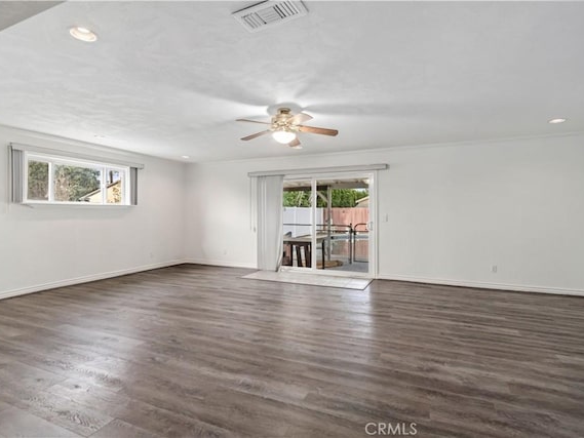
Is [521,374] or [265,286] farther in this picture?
[265,286]

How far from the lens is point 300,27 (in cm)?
202

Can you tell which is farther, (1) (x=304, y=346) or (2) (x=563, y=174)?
(2) (x=563, y=174)

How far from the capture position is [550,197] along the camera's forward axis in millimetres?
4827

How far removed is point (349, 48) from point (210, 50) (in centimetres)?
102

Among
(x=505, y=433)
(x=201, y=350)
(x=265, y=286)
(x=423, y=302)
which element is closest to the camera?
(x=505, y=433)

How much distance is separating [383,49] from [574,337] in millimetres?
3312

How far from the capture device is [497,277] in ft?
16.8

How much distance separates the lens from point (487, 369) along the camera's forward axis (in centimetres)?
247

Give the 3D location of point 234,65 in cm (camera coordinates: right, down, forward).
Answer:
(-47, -126, 251)

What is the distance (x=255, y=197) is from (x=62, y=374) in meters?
4.96

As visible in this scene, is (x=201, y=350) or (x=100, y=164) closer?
(x=201, y=350)

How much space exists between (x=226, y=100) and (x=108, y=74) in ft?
3.58

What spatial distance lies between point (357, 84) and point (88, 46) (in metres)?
2.20

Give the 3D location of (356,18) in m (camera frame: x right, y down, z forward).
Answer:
(0.40, -1.24, 1.94)

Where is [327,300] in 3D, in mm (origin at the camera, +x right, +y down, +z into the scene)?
(507, 1164, 4450)

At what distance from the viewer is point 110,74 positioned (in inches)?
104

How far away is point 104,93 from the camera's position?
3.08 metres

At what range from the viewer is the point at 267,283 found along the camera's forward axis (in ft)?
18.0

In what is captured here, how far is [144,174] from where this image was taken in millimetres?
6456

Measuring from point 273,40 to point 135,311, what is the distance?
3472 millimetres

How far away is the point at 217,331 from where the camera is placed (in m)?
3.21

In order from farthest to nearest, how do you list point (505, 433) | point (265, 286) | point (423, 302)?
point (265, 286) → point (423, 302) → point (505, 433)
